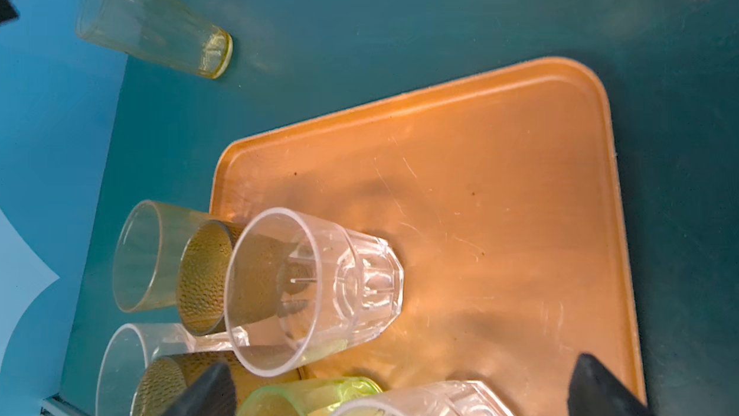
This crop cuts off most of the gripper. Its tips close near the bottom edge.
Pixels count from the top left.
Q: What distance lies between the orange tray at (468, 168) and the tips of the gripper?
A: 0.186 metres.
